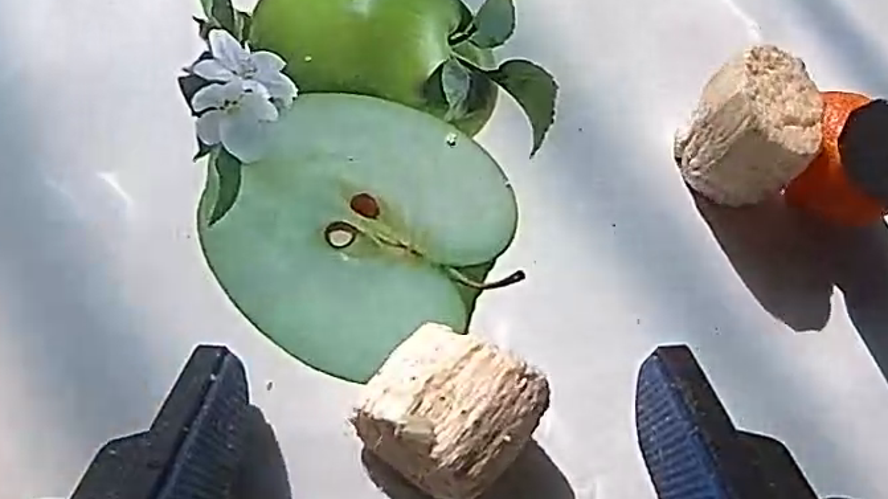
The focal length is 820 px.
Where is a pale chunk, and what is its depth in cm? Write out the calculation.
Location: (449, 410)
Endpoints: (387, 361), (515, 457)
Size in pixels = √((515 - 387)² + (457 - 361)²) = 160 px
Actual size ≈ 2.4 cm
Distance from the camera = focal length × actual size / size in pixels = 820 × 2.4 / 160 = 12.3 cm
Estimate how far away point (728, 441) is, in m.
0.091
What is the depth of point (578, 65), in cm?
18.3
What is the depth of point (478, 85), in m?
0.171
